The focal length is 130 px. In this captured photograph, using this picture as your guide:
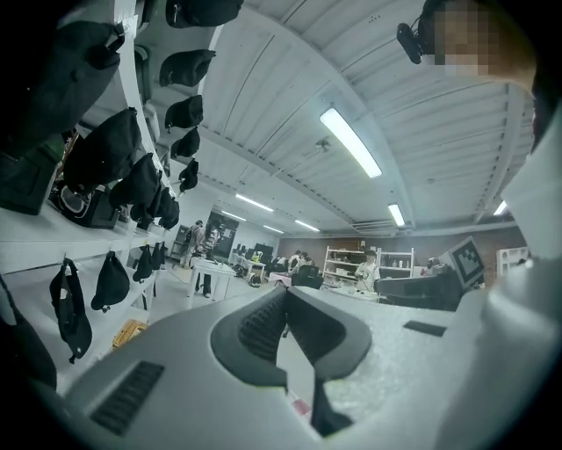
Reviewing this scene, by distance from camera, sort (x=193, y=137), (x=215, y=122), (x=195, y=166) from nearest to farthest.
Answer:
(x=193, y=137)
(x=195, y=166)
(x=215, y=122)

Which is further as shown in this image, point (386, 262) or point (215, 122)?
point (386, 262)

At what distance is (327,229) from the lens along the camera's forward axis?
4.927 m

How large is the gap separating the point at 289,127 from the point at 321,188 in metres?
1.646

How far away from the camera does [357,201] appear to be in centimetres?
308.6

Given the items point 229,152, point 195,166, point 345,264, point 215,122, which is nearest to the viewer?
point 195,166

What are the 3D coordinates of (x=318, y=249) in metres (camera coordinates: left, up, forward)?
(-1.369, -1.004, 4.859)

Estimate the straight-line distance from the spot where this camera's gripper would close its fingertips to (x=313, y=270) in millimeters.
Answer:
1880

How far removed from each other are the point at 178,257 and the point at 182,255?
0.325m

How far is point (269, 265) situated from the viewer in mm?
4554

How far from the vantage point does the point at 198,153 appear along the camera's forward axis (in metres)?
2.548

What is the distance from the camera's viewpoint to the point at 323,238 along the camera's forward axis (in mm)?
4976

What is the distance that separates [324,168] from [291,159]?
2.059 feet

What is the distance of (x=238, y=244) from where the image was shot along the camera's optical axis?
4600mm

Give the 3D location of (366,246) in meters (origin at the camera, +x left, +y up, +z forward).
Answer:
(-2.834, -0.802, 3.973)

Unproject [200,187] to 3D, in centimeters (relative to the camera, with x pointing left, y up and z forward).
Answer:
(273.1, 117.7, 395.8)

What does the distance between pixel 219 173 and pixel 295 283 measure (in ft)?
10.690

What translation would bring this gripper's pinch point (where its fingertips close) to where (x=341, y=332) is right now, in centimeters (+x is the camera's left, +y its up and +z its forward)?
(-2.0, 0.1, -6.1)

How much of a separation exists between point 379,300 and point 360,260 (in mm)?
1384

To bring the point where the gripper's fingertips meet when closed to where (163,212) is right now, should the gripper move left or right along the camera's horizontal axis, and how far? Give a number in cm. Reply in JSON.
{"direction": "left", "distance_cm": 77.5}

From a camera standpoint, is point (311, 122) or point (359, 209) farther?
point (359, 209)

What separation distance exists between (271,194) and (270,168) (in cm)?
133.4

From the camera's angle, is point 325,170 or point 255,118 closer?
point 255,118

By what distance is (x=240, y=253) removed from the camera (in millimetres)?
4609

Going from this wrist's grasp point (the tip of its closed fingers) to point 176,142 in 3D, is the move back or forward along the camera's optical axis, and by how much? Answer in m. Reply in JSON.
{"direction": "forward", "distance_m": 0.487}

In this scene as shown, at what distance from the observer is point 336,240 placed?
4.794 metres

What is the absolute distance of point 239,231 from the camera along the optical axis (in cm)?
462.8
